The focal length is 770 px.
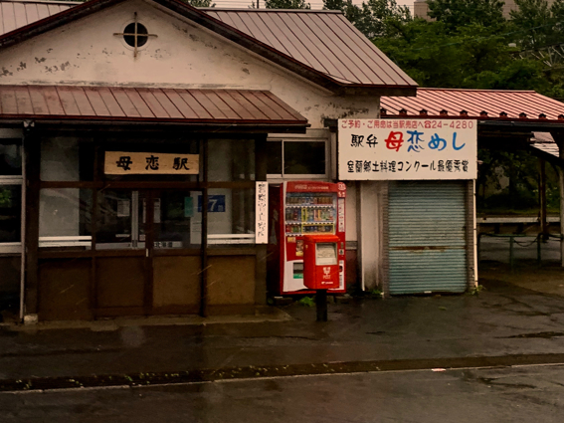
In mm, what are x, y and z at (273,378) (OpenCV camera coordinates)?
(-109, 1958, 9067)

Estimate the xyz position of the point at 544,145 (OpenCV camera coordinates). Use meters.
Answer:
(7.22, -1.81, 21.73)

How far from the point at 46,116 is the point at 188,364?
407cm

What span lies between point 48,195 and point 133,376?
4215 mm

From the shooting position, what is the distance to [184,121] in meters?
11.4

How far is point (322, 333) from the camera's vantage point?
1143 cm

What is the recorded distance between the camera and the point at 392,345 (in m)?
10.8

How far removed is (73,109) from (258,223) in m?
3.44

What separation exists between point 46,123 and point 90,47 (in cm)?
230

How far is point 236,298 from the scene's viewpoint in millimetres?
12447

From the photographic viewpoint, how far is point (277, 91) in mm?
13872

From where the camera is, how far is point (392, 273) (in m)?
14.4

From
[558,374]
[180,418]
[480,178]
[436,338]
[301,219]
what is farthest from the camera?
[480,178]

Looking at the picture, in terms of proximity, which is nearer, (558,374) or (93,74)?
(558,374)

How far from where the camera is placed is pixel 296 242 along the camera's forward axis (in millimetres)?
13163

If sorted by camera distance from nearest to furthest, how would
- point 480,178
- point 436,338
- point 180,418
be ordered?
point 180,418 → point 436,338 → point 480,178

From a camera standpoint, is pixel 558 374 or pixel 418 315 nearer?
pixel 558 374

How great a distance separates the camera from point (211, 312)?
484 inches

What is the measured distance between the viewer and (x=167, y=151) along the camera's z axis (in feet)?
39.5

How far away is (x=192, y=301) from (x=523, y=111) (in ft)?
27.5

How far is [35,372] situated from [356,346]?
4285mm

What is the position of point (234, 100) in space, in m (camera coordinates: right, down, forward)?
(-0.80, -1.86, 12.83)
